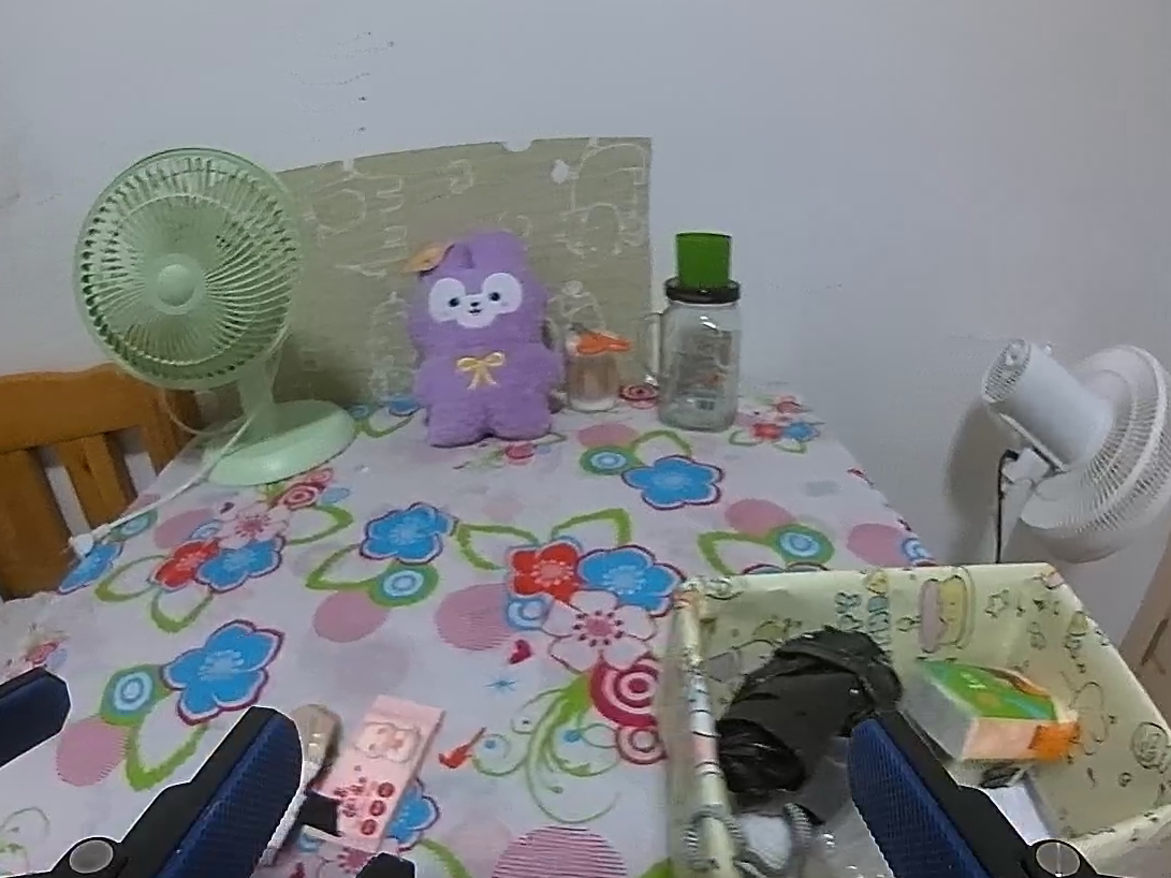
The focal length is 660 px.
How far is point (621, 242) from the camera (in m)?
0.67
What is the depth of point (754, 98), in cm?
58.3
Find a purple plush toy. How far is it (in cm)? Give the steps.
Pixel: (484, 375)
Opposite edges: (414, 344), (541, 332)
Apparent span = √((541 − 414)² + (344 − 332)²) = 128 px
Real span ≈ 12.5 cm
Distance = focal length × real span / apparent span = 660 × 12.5 / 128 = 64.5 cm
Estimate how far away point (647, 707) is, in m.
0.34
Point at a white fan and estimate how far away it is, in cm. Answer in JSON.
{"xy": [1104, 428], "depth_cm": 58.2}
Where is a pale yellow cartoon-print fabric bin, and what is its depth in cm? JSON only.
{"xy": [1004, 603], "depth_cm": 27.1}
